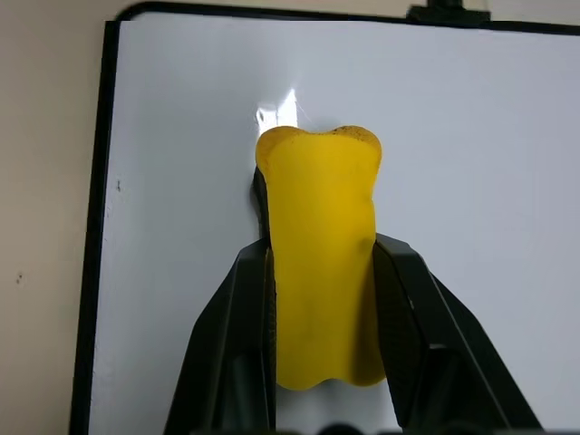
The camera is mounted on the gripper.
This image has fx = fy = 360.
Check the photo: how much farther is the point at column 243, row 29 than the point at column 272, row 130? 2.4cm
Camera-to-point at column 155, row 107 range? 11.4cm
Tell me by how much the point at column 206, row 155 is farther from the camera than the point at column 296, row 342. 2.6cm
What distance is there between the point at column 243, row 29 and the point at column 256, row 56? 1.1cm
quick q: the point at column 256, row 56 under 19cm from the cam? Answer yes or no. Yes
